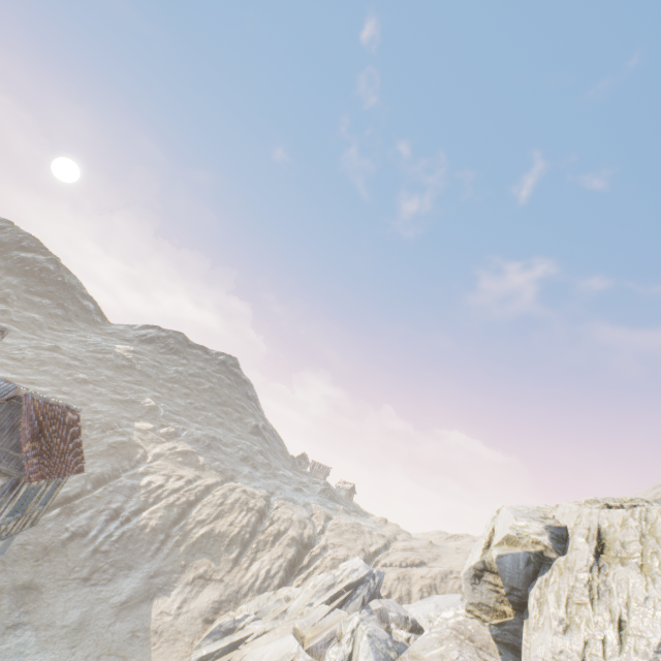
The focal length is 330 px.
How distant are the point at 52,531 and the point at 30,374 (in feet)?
120

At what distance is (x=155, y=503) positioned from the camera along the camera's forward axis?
42.8 metres

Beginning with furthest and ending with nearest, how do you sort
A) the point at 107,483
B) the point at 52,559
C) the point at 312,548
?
the point at 312,548 → the point at 107,483 → the point at 52,559

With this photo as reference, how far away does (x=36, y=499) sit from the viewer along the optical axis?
54.0ft

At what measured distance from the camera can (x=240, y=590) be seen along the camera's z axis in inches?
1390

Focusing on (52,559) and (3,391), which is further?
(52,559)

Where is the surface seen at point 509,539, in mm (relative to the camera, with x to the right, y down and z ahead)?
(12877, 15029, 23750)

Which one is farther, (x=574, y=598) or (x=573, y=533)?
(x=573, y=533)

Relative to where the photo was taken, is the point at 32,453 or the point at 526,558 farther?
the point at 526,558

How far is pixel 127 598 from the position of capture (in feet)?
98.0

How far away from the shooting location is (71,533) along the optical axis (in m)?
32.8

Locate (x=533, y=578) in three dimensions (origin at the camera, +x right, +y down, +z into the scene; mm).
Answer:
(13183, 16135, 21469)

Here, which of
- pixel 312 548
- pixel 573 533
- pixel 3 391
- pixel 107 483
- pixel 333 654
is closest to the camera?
pixel 3 391

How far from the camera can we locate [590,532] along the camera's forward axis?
20.2m

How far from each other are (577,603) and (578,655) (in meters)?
2.36

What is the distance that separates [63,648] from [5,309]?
79.3 m

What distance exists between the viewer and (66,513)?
34344 millimetres

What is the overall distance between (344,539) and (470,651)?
32.2 meters

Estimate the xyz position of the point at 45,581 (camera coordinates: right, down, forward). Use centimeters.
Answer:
(-2412, 2132, 2802)

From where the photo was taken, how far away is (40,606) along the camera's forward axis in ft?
85.5

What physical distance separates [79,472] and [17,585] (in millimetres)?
17559

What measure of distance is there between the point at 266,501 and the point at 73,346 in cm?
6145

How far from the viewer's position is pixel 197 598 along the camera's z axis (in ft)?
108
